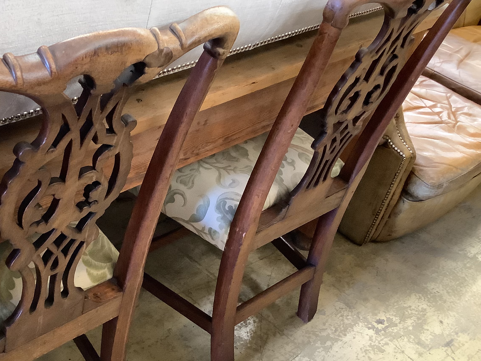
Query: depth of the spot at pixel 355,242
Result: About 268.2 centimetres
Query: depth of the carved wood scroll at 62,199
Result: About 124.3 centimetres
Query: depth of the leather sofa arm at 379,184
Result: About 245.2 centimetres
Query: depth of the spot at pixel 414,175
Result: About 240.6 centimetres
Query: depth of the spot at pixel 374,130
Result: About 183.8 centimetres
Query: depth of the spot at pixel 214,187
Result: About 185.5 centimetres
